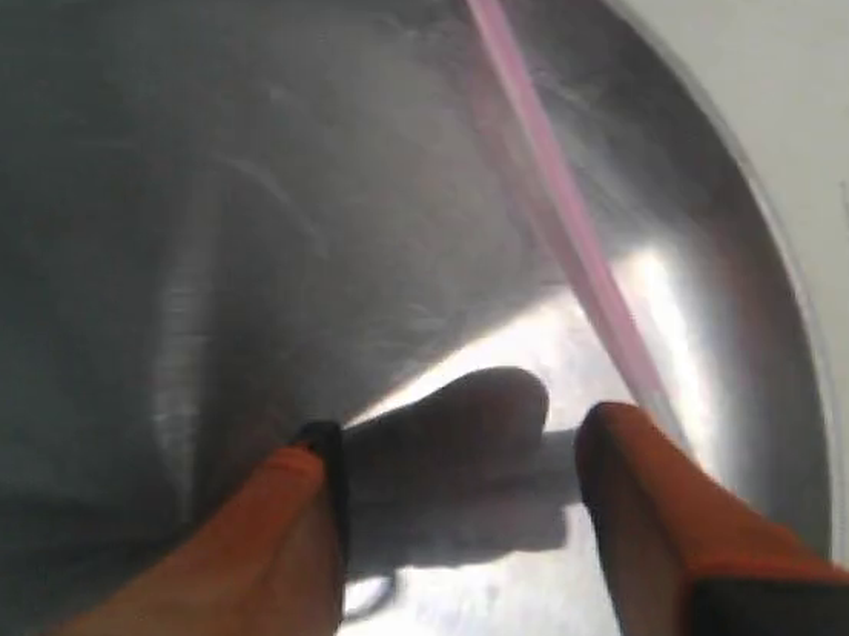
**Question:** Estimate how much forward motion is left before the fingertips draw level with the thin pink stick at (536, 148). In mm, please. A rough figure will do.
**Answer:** 57 mm

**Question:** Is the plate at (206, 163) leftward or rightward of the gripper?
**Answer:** Left

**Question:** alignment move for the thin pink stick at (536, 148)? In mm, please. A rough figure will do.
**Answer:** 16 mm right, 40 mm up

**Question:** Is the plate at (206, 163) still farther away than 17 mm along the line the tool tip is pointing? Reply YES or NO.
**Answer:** YES

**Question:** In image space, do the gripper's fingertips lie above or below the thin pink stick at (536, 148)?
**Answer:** Below

